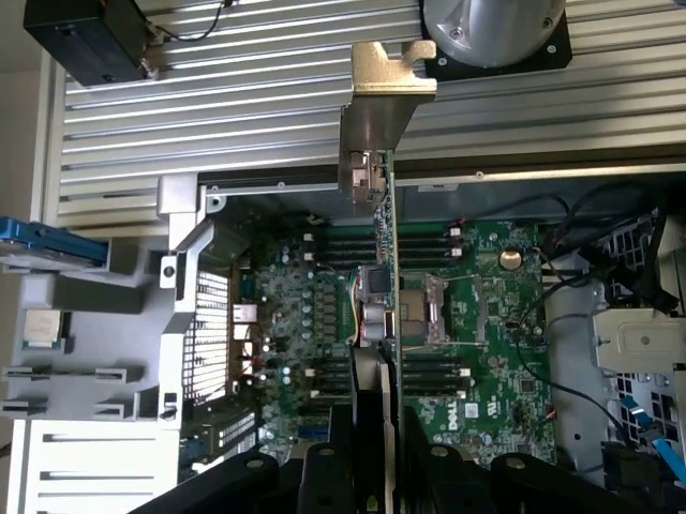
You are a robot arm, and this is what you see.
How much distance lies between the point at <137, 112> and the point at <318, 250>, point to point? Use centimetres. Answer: about 29.9 centimetres
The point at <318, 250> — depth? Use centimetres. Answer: about 43.9 centimetres
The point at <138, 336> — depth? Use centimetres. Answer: about 47.0 centimetres
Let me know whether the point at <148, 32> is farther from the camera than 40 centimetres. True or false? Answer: true
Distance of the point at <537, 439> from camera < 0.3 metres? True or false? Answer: false
